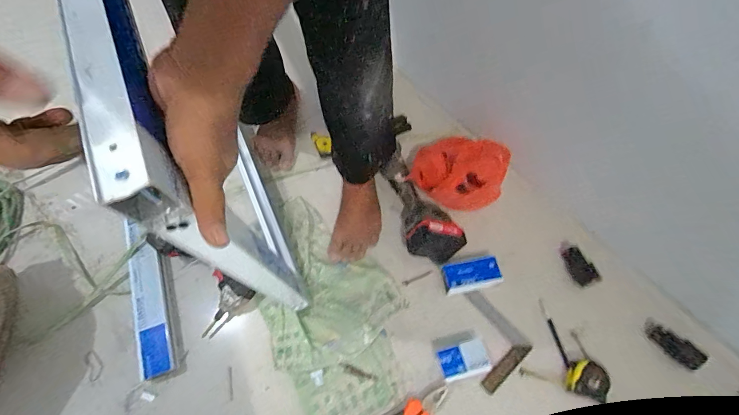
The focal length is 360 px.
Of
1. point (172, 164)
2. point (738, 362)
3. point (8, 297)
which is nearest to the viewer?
point (172, 164)

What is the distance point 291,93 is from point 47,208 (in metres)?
0.659

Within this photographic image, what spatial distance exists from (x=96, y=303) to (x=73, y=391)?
0.171 m

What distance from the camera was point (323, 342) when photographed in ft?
2.371

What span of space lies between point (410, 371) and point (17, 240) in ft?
3.112

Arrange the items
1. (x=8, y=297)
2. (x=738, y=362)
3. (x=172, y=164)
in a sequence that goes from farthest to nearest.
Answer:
(x=8, y=297) > (x=738, y=362) > (x=172, y=164)

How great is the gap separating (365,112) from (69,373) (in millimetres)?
811

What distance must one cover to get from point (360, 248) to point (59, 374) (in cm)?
67.6

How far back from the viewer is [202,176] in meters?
0.268

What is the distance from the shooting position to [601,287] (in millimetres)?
739

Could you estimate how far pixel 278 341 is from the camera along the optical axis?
2.384ft

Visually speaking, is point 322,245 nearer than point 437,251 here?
No

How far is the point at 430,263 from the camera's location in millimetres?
800

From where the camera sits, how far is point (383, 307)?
75.8cm

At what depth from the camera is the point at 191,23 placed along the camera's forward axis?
10.20 inches

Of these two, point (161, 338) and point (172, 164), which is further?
point (161, 338)

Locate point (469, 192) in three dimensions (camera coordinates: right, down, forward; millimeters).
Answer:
(224, -33, 797)

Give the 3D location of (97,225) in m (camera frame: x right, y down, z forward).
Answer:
(-0.658, 0.042, 0.859)

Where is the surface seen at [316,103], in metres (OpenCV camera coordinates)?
(-0.150, -0.296, 1.012)

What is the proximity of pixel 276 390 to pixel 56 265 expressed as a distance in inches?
24.49

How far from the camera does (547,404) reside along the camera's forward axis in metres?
0.652

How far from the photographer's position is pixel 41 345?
2.476 feet

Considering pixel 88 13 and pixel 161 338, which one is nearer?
pixel 88 13
